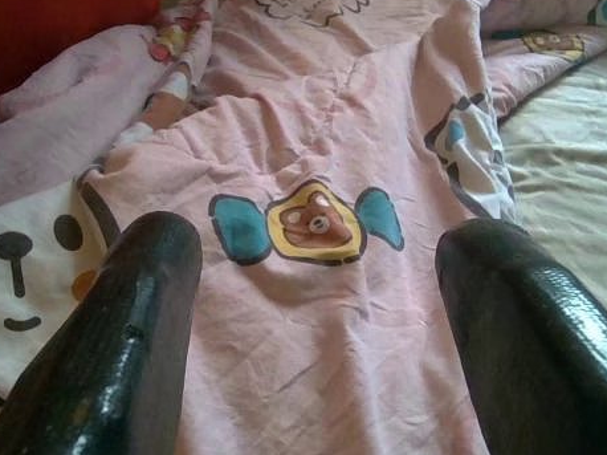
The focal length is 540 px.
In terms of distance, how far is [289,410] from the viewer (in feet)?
0.971

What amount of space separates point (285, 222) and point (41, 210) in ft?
0.494

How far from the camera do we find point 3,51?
0.449 meters

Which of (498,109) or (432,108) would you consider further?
(498,109)

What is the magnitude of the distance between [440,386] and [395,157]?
0.629ft

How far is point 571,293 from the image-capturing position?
0.070 metres

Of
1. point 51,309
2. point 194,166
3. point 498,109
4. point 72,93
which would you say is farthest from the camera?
point 498,109

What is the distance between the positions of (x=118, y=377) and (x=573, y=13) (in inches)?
29.12

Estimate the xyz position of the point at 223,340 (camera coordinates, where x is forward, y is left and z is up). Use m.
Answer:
(0.300, 0.045, -0.063)

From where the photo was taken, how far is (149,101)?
0.485m

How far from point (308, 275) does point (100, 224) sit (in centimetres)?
12.7

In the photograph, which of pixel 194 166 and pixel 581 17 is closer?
pixel 194 166

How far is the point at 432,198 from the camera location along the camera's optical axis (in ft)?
1.402

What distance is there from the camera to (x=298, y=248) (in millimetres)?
345

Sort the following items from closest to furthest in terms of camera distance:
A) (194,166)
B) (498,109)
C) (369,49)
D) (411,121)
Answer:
1. (194,166)
2. (411,121)
3. (498,109)
4. (369,49)

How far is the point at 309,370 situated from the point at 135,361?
25.8cm

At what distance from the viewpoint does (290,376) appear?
1.000 ft

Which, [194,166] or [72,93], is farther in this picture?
[72,93]

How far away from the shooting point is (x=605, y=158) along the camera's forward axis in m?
0.521

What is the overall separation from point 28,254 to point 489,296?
282mm

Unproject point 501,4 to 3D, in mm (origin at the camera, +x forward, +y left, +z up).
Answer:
(605, -223, 251)

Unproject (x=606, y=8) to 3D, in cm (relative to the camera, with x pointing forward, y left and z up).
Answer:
(66.0, -37.0, 26.8)

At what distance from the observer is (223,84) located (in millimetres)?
535
